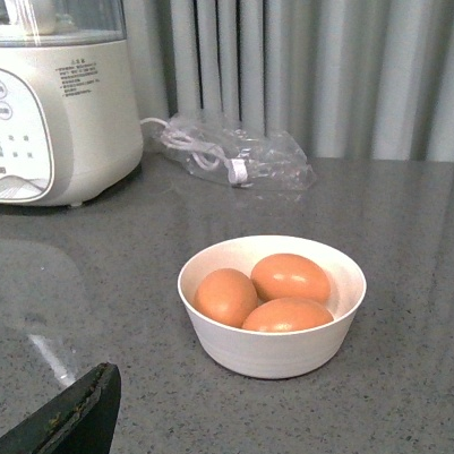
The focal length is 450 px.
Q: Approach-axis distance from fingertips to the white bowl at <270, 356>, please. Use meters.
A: 0.12 m
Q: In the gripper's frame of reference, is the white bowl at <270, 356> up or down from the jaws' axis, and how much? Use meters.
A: down 0.09 m
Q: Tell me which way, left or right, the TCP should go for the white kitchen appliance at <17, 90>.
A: left
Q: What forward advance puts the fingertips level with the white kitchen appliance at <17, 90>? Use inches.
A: 14 in
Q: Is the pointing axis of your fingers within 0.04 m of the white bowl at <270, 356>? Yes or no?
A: no
